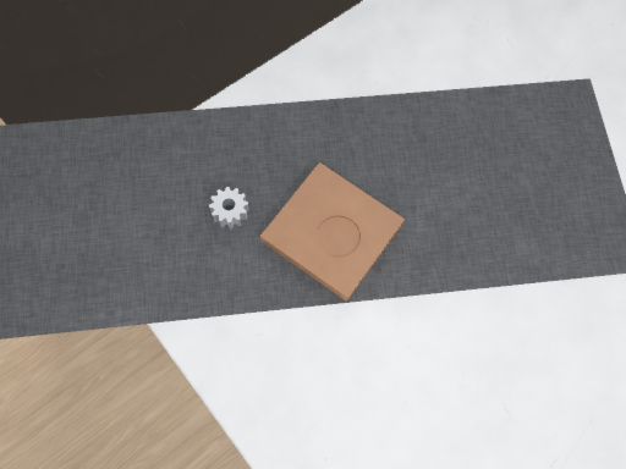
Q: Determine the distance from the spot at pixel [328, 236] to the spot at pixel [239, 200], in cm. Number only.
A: 9.5
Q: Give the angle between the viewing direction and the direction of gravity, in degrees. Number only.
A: 20
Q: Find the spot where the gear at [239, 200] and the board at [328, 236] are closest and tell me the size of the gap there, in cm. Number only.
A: 2.5
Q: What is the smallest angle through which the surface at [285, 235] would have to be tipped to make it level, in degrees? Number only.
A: 0
